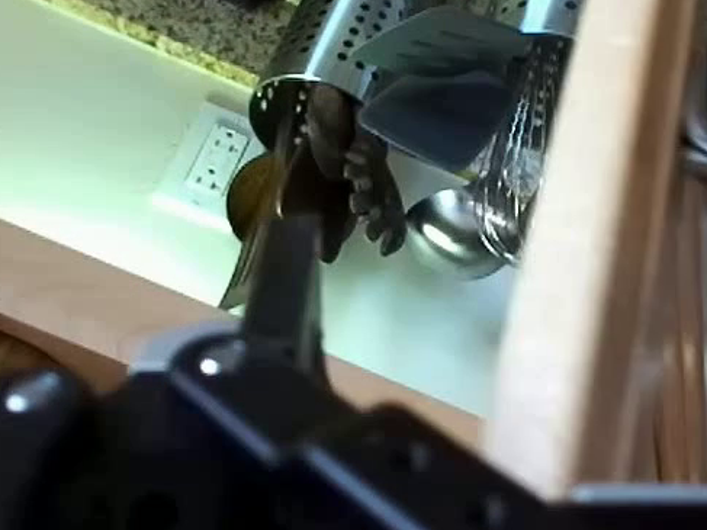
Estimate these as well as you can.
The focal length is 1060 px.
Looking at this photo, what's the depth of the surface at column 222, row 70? 1.042 metres
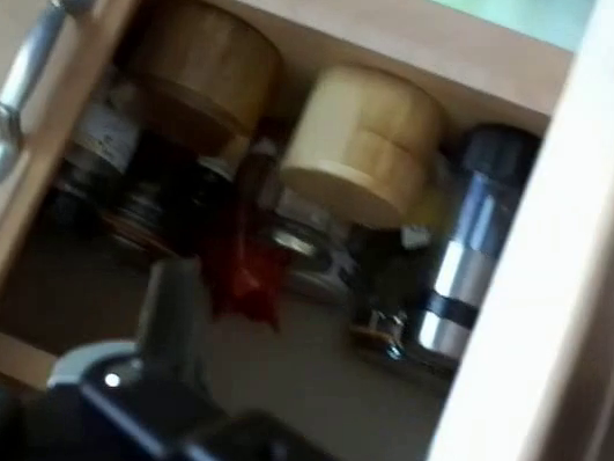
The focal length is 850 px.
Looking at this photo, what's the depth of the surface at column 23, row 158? 0.472 metres
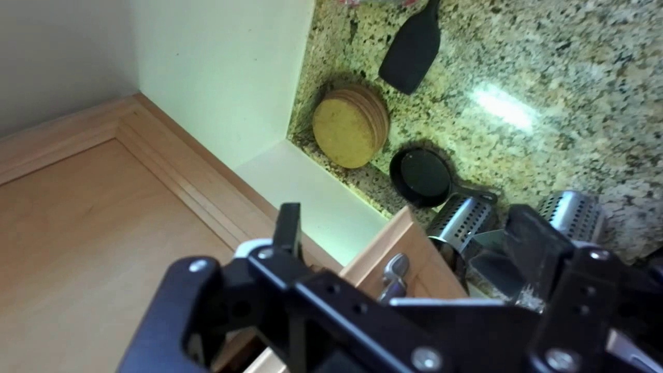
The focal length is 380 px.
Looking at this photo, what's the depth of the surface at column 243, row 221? 0.463 metres
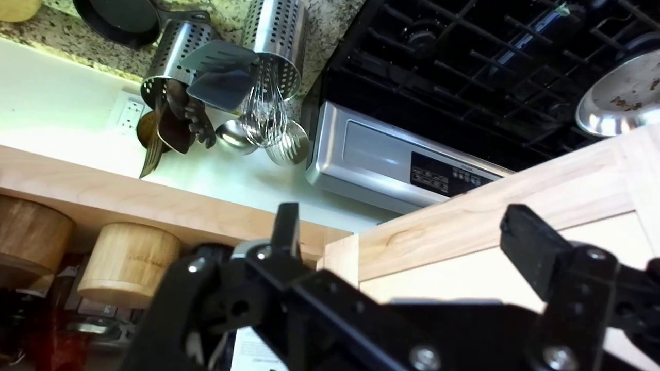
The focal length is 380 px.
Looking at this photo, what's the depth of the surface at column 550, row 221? 0.269 metres
